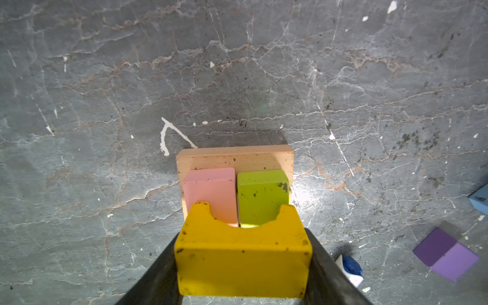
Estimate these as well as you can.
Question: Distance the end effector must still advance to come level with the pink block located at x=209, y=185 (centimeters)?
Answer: 1.6 centimeters

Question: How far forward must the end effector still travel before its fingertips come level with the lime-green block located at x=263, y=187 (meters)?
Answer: 0.016 meters

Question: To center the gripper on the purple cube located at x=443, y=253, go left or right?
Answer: right

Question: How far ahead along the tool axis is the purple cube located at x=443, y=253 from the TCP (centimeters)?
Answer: 2.3 centimeters

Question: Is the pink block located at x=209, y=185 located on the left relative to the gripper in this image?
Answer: yes

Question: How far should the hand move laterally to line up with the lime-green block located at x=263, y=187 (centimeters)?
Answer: right: 1.2 centimeters

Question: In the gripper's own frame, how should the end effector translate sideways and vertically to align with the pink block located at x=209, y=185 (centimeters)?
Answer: left: 1.9 centimeters and up: 2.5 centimeters

